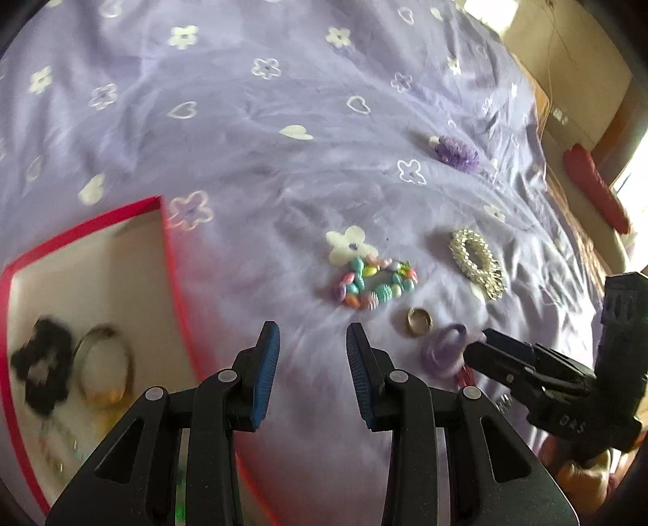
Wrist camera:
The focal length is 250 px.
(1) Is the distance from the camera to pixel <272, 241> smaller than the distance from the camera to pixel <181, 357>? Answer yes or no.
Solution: No.
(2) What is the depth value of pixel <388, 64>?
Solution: Approximately 316 millimeters.
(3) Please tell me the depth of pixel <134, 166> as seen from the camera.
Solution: Approximately 204 millimeters.
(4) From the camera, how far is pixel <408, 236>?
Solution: Approximately 221 millimeters.
